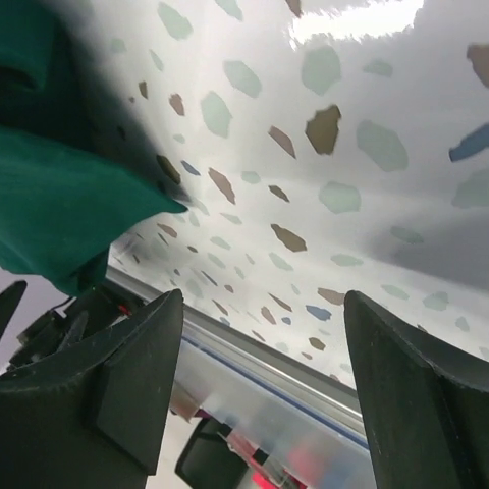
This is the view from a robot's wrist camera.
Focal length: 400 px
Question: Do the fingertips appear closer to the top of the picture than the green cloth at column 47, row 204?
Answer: no

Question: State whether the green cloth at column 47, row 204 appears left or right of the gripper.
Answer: left

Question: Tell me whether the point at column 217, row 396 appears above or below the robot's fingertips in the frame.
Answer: below

